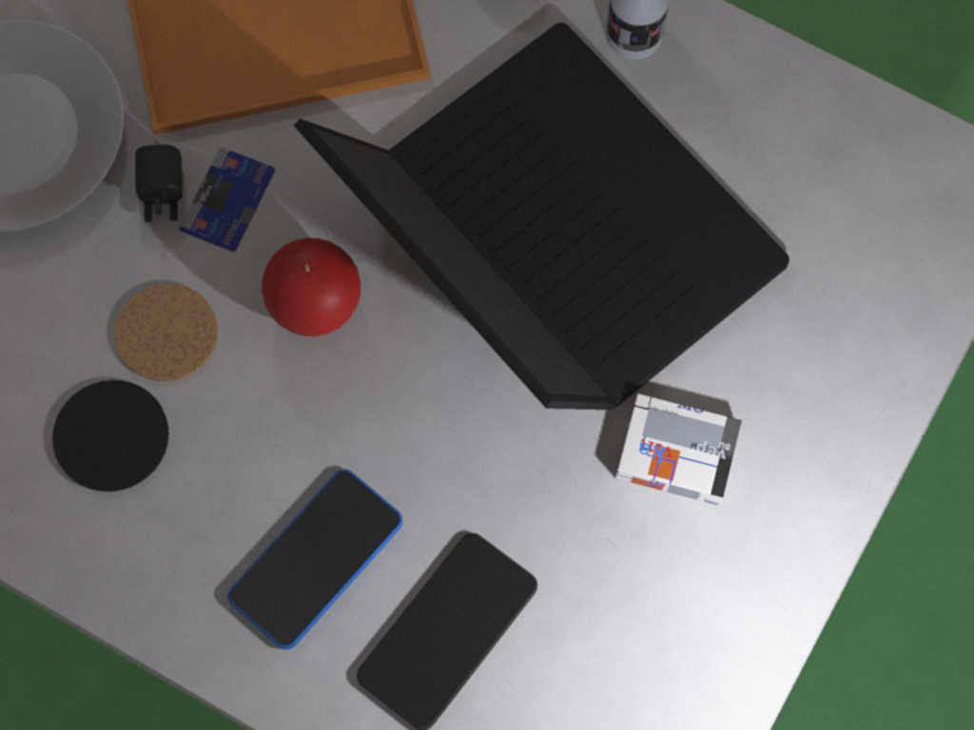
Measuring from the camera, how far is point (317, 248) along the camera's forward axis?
1.598m

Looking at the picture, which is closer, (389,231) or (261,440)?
(389,231)

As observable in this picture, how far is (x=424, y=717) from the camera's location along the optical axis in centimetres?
153.8

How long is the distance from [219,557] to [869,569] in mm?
1006

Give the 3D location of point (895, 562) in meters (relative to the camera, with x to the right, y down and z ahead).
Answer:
(0.489, 0.236, 2.330)

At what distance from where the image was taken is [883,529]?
7.685ft

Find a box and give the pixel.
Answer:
(678, 450)

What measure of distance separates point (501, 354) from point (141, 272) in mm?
379

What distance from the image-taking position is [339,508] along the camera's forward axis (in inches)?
62.70

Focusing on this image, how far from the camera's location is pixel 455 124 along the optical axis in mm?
1699

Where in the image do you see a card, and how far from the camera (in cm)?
(227, 199), 168.8 cm

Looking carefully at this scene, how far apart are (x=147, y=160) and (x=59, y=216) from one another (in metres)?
0.090

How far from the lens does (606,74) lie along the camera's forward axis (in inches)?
67.53

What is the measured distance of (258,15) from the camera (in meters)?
1.743

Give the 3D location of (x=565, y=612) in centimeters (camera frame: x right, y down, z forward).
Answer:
(6.3, 20.0, 157.4)

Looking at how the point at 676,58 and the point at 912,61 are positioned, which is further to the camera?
the point at 912,61

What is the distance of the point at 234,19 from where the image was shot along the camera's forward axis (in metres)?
1.741

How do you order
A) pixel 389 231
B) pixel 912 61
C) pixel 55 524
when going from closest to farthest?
pixel 389 231
pixel 55 524
pixel 912 61

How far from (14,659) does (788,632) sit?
108.2 cm
